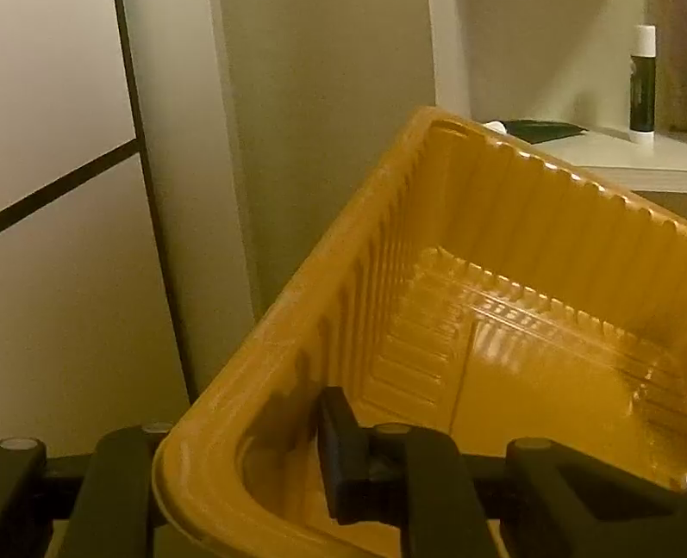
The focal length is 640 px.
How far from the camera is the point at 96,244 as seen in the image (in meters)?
0.39

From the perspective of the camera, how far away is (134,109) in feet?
1.36

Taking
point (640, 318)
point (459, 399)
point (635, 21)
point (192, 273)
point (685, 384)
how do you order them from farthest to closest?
1. point (192, 273)
2. point (635, 21)
3. point (640, 318)
4. point (685, 384)
5. point (459, 399)

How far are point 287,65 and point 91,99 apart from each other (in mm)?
144

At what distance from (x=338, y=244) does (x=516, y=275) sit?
7.04 inches

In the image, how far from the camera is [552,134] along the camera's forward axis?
36.6 centimetres

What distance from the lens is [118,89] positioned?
392 mm

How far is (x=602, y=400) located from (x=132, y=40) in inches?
14.17

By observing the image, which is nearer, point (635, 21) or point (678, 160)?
point (678, 160)

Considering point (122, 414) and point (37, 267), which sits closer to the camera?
point (37, 267)

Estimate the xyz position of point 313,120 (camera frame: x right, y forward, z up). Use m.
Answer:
(-0.021, 0.460, 0.115)

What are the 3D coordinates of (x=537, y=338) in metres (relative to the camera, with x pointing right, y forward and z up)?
(0.088, 0.282, -0.027)

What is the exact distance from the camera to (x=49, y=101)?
330 mm

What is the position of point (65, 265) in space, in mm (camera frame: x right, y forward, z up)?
(-165, 358, 7)

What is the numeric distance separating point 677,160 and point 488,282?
133mm

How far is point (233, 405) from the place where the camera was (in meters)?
0.11

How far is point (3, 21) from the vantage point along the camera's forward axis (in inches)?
11.15

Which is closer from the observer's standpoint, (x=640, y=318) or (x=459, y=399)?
(x=459, y=399)

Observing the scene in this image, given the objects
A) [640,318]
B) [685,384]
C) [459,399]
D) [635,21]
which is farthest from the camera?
[635,21]

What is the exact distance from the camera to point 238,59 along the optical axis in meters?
0.44

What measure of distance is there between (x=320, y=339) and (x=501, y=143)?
200mm

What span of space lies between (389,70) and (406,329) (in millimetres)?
240

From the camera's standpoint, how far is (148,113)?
42.1 centimetres
